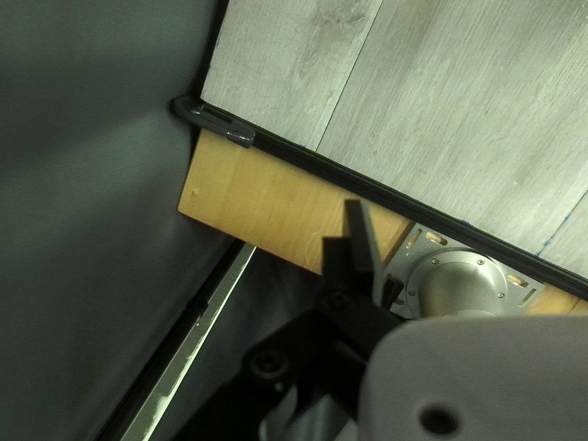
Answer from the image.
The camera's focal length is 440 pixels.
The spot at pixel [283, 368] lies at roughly 9.5 cm from the camera.
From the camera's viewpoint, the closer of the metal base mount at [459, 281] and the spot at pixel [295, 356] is the spot at pixel [295, 356].
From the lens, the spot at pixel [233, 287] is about 63.6 cm away.
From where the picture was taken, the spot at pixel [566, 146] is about 48.3 cm away.
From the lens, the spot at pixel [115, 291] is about 40.4 cm away.
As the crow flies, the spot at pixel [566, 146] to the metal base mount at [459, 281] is 19.6 cm.
